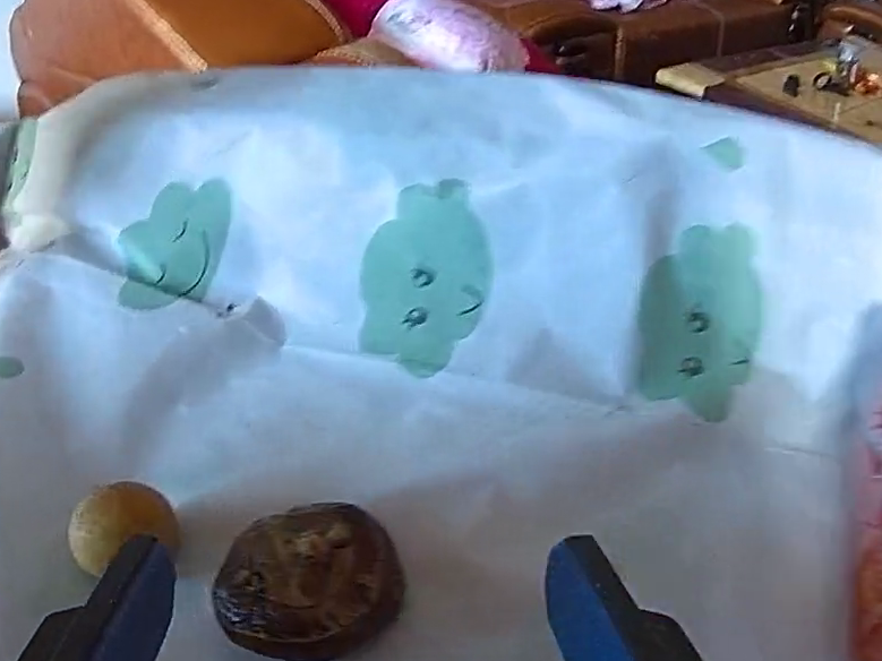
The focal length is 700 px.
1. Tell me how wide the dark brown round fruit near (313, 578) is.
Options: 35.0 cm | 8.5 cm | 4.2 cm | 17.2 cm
4.2 cm
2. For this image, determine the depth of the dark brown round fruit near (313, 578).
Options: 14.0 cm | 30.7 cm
14.0 cm
